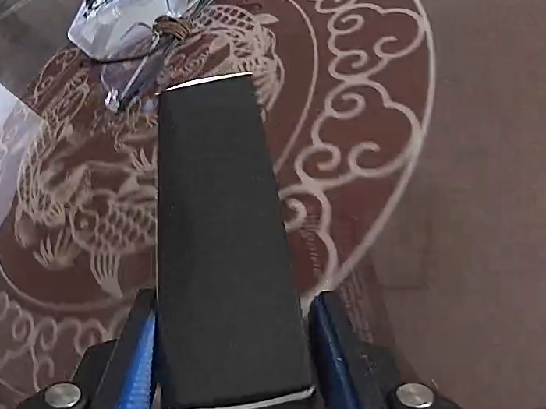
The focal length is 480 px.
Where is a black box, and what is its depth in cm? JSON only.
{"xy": [232, 341], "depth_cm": 10.4}
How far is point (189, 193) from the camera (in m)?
0.13
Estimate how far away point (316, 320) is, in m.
0.11
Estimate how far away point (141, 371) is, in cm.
9.3
